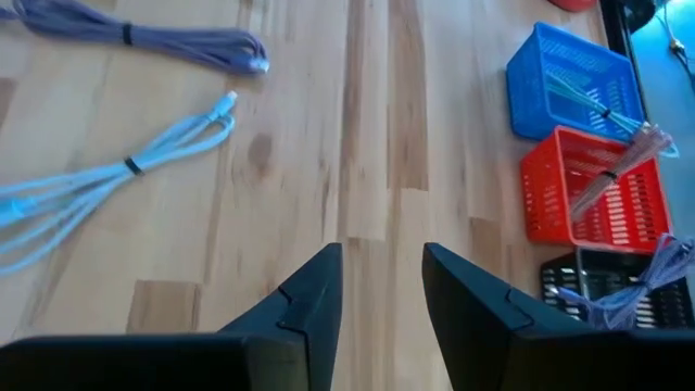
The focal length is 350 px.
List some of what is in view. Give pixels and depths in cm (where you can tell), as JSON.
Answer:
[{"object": "light-blue cable", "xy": [109, 168]}, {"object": "blue basket", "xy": [570, 80], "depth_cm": 43.5}, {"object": "purple cable", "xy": [641, 288]}, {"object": "pinkish cable", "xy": [619, 163]}]

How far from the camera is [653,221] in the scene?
0.366 m

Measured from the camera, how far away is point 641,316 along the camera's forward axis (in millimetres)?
366

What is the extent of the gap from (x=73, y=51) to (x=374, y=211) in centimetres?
24.7

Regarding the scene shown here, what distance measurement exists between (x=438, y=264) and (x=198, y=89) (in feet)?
0.816

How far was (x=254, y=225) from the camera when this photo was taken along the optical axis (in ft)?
0.853

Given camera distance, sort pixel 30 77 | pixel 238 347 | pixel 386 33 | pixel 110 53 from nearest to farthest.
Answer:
1. pixel 238 347
2. pixel 30 77
3. pixel 110 53
4. pixel 386 33

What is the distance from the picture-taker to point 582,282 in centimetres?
30.4

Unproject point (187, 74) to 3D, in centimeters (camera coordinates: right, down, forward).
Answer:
(-12.8, -9.3, 26.9)

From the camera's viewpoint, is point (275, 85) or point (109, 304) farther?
point (275, 85)

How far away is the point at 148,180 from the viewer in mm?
240

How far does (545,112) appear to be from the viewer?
1.123ft

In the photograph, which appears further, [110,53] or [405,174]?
[405,174]

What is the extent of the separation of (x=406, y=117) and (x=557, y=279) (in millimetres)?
209

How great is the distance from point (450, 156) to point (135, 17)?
0.290 metres

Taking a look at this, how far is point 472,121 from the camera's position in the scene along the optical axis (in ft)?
1.221

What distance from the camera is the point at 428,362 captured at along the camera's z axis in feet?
0.935

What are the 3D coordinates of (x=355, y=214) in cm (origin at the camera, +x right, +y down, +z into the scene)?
(0.2, 1.5, 29.3)
